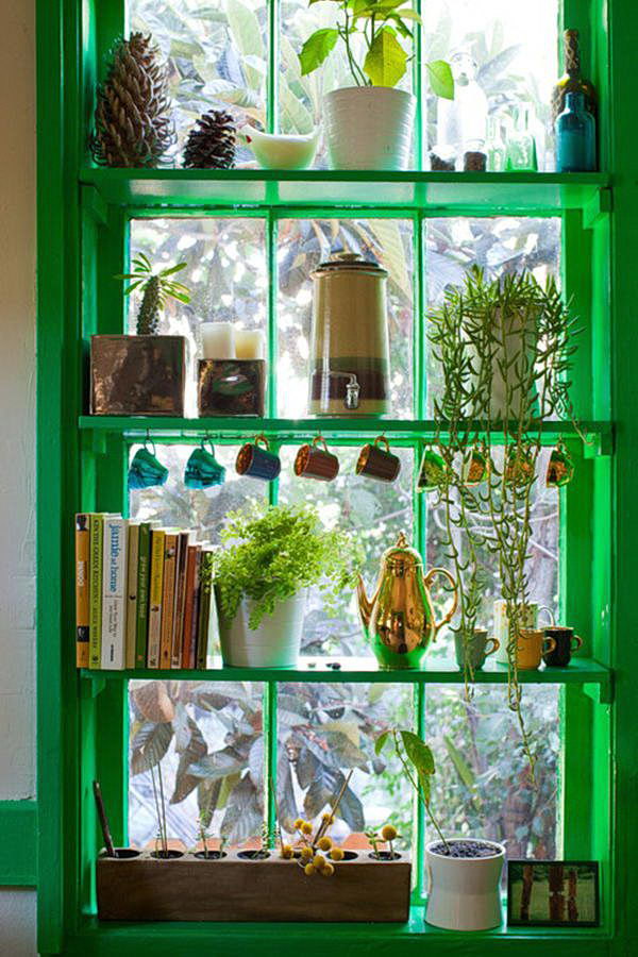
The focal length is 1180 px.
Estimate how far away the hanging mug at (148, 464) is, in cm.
211.9
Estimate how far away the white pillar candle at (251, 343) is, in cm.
206.1
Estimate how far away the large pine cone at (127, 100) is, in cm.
202.3
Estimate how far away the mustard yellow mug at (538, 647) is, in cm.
201.8
